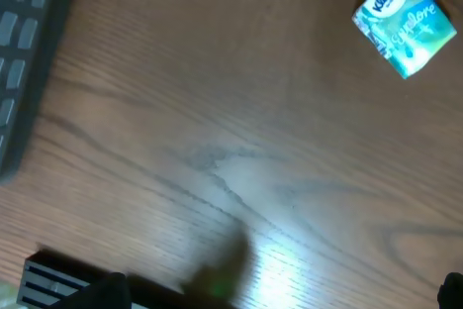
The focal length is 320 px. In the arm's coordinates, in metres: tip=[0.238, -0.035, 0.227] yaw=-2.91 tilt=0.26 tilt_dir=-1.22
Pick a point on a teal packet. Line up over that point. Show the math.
Teal packet: at (408, 28)
Spot straight below the gripper: (287, 166)
Offset right in the image ≈ 0.101 m
Offset up in the image ≈ 0.125 m
Image right, in the arm's axes = (cos(yaw), sin(yaw)) = (cos(-2.91), sin(-2.91)) = (-0.973, -0.230)
Image up, in the arm's axes = (-sin(yaw), cos(yaw)) = (0.230, -0.973)
Move = offset right · image right + offset up · image up = 0.101 · (-0.973, -0.230) + 0.125 · (0.230, -0.973) = (-0.070, -0.145) m
Target = tip + move = (0.238, -0.035) + (-0.070, -0.145) = (0.168, -0.180) m
Distance to move = √((-0.070)² + (-0.145)²) = 0.161 m
Lined up before the move (within 0.02 m)? 0.161 ≥ 0.02, so no
